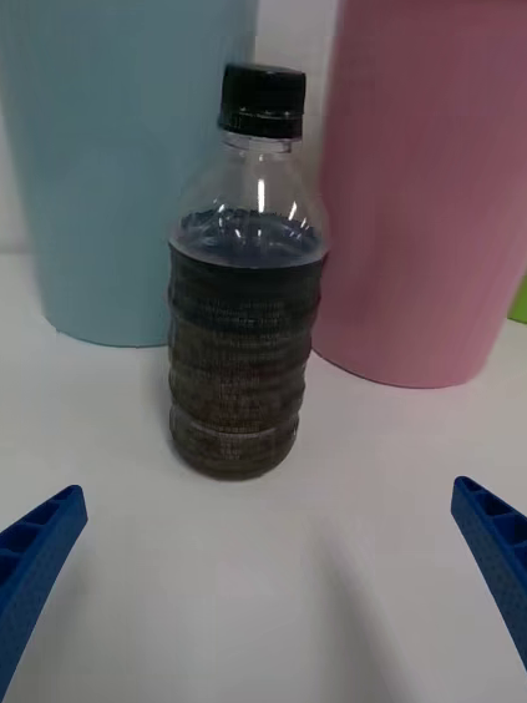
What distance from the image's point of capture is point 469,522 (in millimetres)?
129

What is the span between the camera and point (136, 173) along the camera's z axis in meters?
0.275

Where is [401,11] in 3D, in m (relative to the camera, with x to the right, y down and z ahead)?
(0.063, -0.156, 0.223)

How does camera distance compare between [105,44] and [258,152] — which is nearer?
[258,152]

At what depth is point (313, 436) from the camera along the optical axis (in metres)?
0.281

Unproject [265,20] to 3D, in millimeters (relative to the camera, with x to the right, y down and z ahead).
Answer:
(2, -258, 382)

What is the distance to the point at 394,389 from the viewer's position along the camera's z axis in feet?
1.078

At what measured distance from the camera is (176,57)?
247 mm

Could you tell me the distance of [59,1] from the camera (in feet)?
0.742

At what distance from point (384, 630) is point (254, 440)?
96 millimetres

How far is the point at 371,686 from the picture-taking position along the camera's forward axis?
0.164 meters

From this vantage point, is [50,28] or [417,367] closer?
[50,28]

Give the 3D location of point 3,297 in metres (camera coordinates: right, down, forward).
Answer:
(-0.207, -0.043, 0.392)

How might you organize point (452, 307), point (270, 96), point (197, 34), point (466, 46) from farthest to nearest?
point (452, 307) → point (197, 34) → point (466, 46) → point (270, 96)

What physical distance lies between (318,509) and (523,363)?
9.00 inches

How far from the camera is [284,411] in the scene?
23.5 centimetres

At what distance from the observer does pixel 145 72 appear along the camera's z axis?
0.808 feet

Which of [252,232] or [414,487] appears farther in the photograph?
[414,487]

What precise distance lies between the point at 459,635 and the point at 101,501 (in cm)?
16.1

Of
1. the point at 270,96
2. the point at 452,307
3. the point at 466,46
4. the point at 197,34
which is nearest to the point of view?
the point at 270,96

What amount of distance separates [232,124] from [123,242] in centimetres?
14.1

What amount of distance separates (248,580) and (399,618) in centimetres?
6.1

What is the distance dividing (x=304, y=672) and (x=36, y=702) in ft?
0.286
